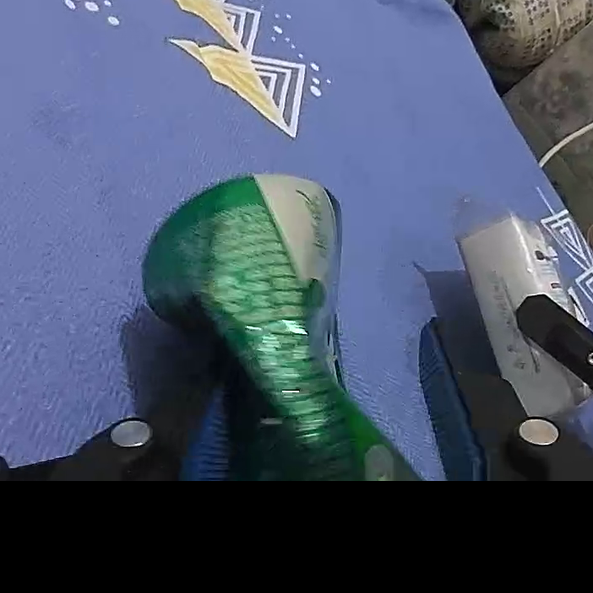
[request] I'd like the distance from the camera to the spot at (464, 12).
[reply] 27.9 inches
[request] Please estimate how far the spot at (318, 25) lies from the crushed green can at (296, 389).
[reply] 12.1 inches
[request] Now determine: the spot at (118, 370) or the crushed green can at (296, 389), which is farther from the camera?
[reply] the spot at (118, 370)
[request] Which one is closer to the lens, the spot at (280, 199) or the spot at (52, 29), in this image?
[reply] the spot at (280, 199)
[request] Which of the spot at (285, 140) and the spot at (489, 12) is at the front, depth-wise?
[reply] the spot at (285, 140)
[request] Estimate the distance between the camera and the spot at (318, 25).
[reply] 13.6 inches
